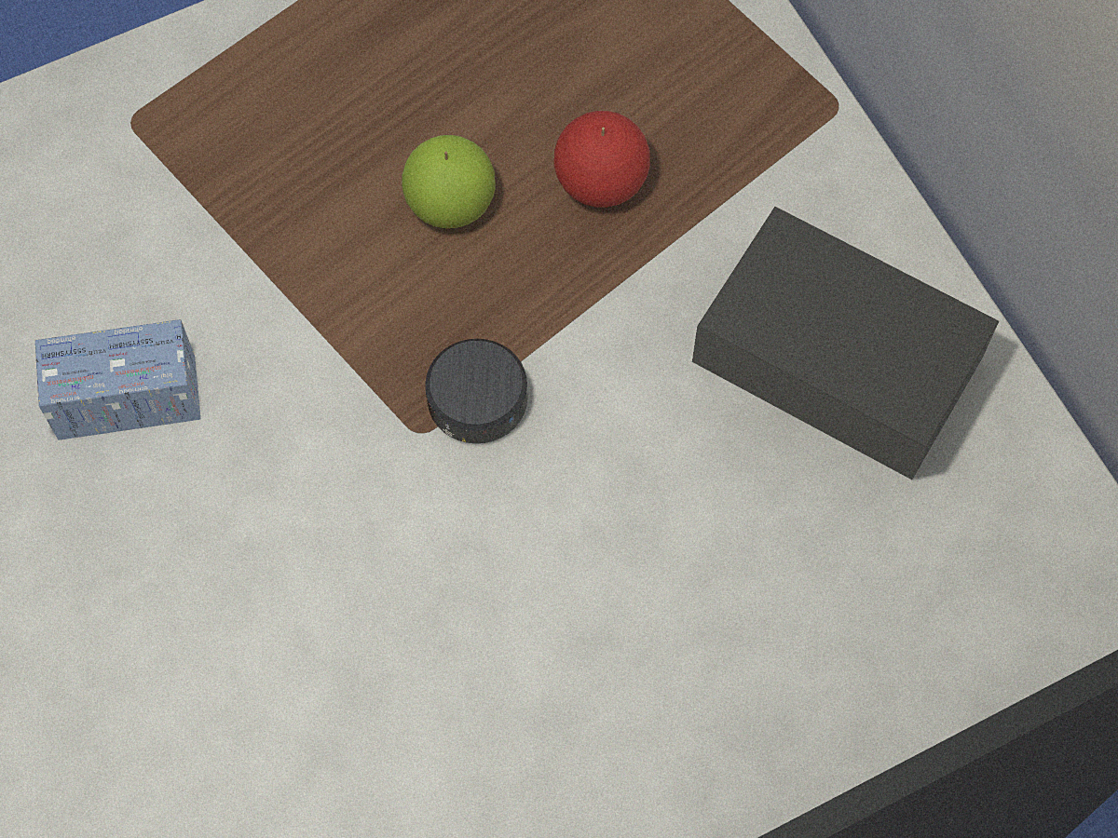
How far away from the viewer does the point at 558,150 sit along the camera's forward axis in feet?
5.574

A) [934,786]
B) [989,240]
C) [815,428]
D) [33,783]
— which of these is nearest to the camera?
[934,786]

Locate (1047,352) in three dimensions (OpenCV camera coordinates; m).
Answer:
(0.492, -0.067, 1.975)

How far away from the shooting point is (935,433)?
1.598 meters

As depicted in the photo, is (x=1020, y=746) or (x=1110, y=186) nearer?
(x=1020, y=746)

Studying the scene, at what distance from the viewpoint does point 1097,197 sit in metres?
1.747

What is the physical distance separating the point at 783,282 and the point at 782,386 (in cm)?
8.8

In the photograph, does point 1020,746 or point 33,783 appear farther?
point 33,783

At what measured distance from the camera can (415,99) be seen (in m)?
1.787

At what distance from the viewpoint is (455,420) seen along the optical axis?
63.66 inches

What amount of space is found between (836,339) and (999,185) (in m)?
0.400

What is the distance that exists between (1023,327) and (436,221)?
26.06 inches

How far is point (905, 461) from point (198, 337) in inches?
23.94

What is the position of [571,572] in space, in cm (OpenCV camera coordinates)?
(1.0, 12.5, 160.0)

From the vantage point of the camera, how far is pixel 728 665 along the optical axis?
1568 millimetres

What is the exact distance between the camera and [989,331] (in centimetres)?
161.4

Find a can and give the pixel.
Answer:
(476, 390)

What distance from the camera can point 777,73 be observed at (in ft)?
5.904
